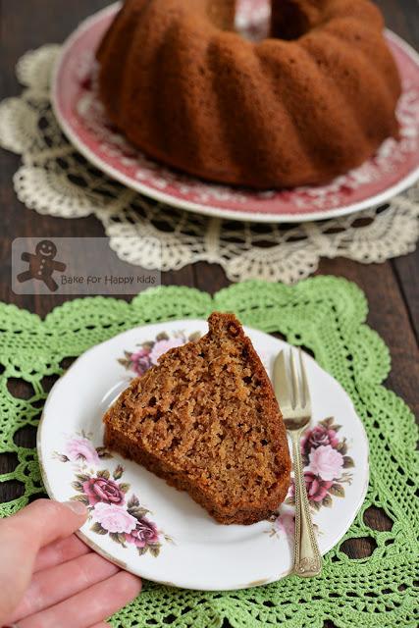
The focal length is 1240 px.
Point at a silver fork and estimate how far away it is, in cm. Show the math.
Pixel: (295, 428)
Edge pixels: (289, 351), (309, 577)
Apparent size = √((309 − 289)² + (577 − 351)²) = 227 px
Physical size ≈ 11.7 cm
Distance from the camera = focal length × physical size ÷ apparent size = 1240 × 11.7 ÷ 227 = 63.9 cm
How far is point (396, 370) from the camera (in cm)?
70.6
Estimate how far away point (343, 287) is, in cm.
74.8
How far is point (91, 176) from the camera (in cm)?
81.3
